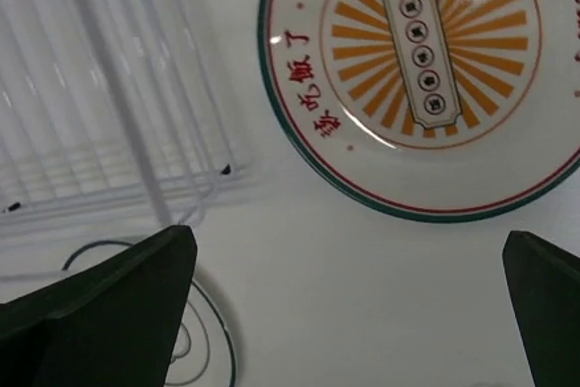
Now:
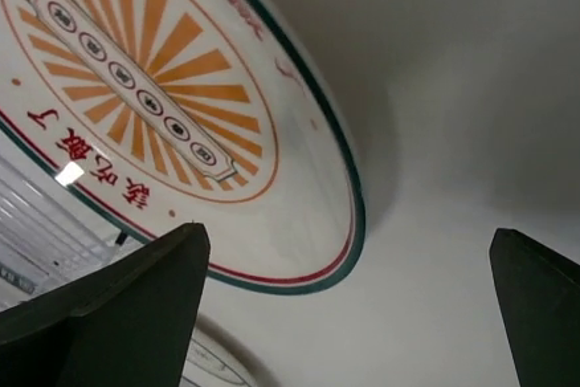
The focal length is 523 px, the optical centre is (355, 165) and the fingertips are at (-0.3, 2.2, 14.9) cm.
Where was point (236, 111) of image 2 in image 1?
[500, 79]
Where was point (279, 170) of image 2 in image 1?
[495, 130]
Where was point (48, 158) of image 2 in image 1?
[273, 70]
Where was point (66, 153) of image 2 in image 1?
[290, 72]
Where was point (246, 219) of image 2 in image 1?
[422, 165]
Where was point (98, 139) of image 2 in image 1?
[324, 72]
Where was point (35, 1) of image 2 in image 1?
out of view
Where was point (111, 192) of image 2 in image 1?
[305, 116]
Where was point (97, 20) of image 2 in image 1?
out of view
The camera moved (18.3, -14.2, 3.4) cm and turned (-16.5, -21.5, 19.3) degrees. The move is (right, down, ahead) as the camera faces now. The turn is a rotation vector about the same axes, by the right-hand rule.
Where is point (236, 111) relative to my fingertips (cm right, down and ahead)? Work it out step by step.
In image 1: (500, 79)
Lens distortion: small
Without the rotation = (500, 79) rotated by (16.5, 21.5, -19.3) degrees = (698, -225)
Parallax in x = 698 - 236 = 462 px
Pixels from centre = 698 - 355 = 343 px
Depth = (focal length × move right - pixels from centre × move ahead) / parallax = (523 × 18.3 - 343 × 3.4) / 462 = (9570.9 - 1166.2) / 462 = 8404.7 / 462 = 18.2 cm
Right of the camera = (x - centre x) × depth / focal length = (236 - 355) × 18.2 / 523 = -4.1 cm
Down from the camera = (y - centre y) × depth / focal length = (111 - 165) × 18.2 / 523 = -1.9 cm
Offset = (right, down, depth) - fingertips = (-4.1, -1.9, 18.2) - (-0.3, 2.2, 14.9) = (-3.8, -4.1, 3.3) cm
Between the fingers? no
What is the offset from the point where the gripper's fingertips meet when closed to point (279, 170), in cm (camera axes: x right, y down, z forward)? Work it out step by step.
In image 1: (495, 130)
Lens distortion: small
Without the rotation = (495, 130) rotated by (16.5, 21.5, -19.3) degrees = (706, -151)
Parallax in x = 706 - 279 = 427 px
Pixels from centre = 706 - 355 = 351 px
Depth = (focal length × move right - pixels from centre × move ahead) / parallax = (523 × 18.3 - 351 × 3.4) / 427 = (9570.9 - 1193.4) / 427 = 8377.5 / 427 = 19.6 cm
Right of the camera = (x - centre x) × depth / focal length = (279 - 355) × 19.6 / 523 = -2.8 cm
Down from the camera = (y - centre y) × depth / focal length = (170 - 165) × 19.6 / 523 = 0.2 cm
Offset = (right, down, depth) - fingertips = (-2.8, 0.2, 19.6) - (-0.3, 2.2, 14.9) = (-2.5, -2.0, 4.7) cm
Between the fingers? no
